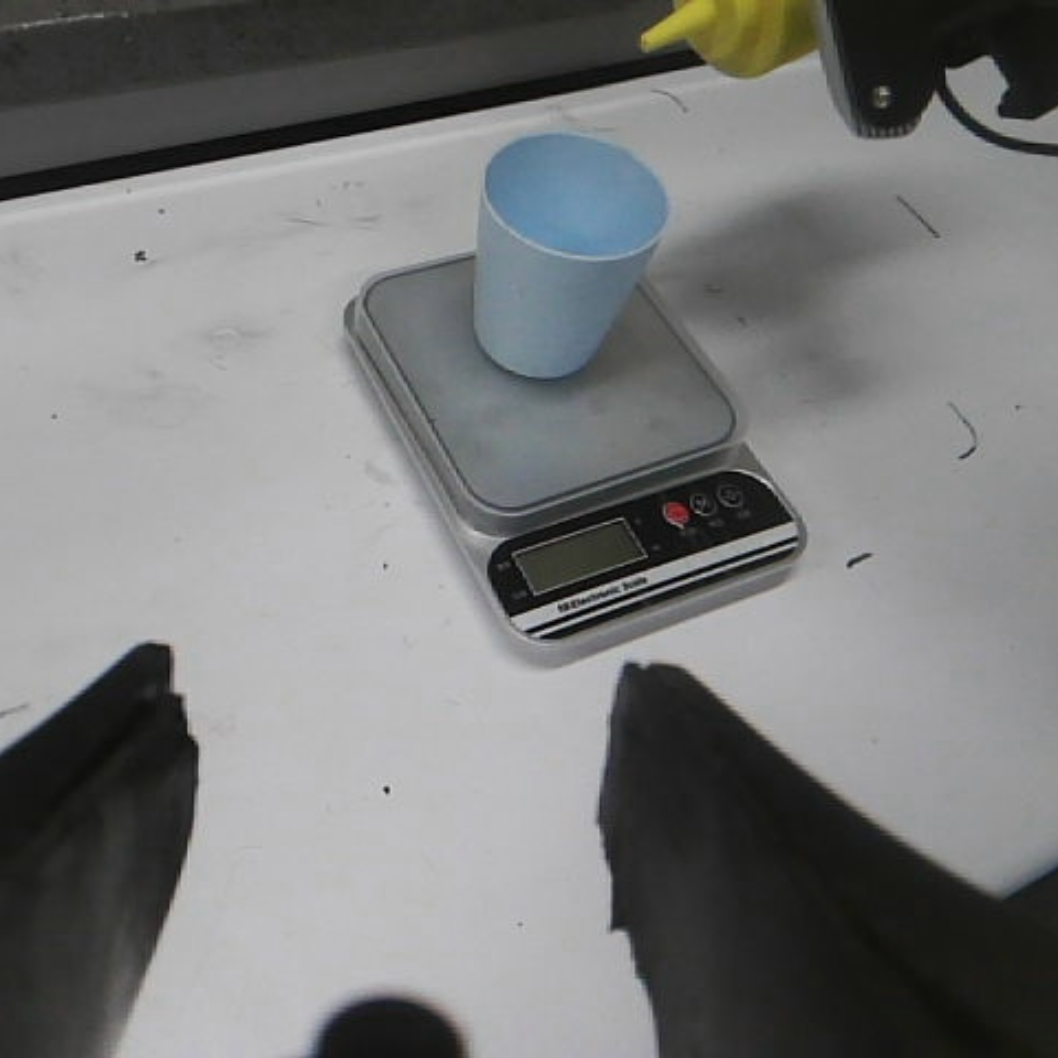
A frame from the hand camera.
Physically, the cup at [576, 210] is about 0.100 metres in length.
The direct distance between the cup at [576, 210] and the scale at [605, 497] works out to 0.121 metres.
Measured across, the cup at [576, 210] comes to 0.069 metres.
